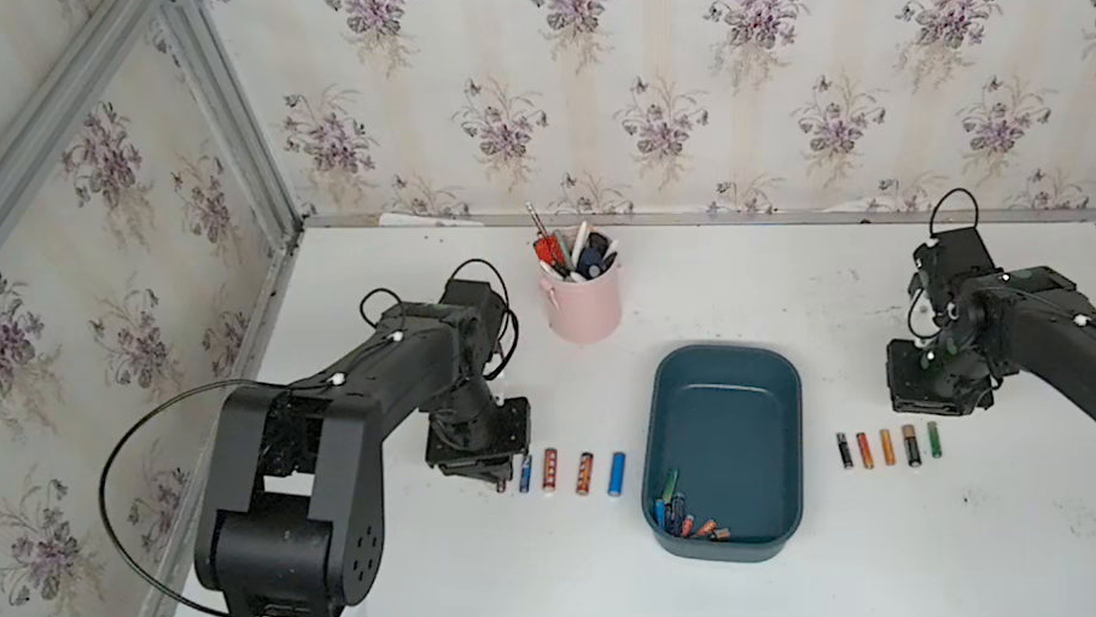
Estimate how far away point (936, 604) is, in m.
0.90
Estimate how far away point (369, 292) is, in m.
0.73
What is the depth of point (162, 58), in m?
0.99
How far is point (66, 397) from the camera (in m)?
0.84
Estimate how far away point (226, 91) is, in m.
1.07
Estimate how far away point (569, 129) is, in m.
1.16
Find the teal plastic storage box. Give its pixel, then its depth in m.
(735, 435), 1.000 m
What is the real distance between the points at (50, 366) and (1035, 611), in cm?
98.4
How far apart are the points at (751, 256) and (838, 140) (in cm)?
19.9
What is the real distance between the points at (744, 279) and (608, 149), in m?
0.25
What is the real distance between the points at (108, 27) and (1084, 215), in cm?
122.0
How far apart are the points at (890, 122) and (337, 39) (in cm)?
70.0
